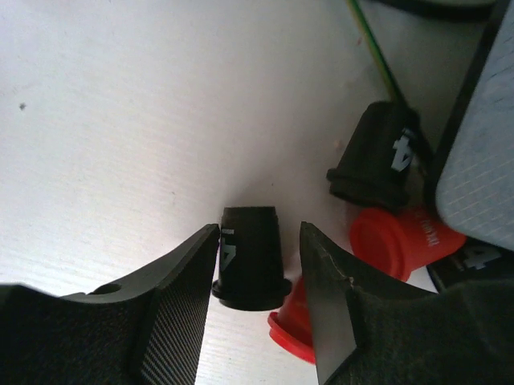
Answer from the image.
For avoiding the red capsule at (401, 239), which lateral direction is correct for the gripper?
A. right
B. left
B. left
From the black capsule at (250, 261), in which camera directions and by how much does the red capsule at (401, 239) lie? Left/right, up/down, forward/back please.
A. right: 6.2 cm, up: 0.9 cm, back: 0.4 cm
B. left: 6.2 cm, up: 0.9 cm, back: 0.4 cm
A. right: 6.2 cm, up: 0.9 cm, back: 0.4 cm
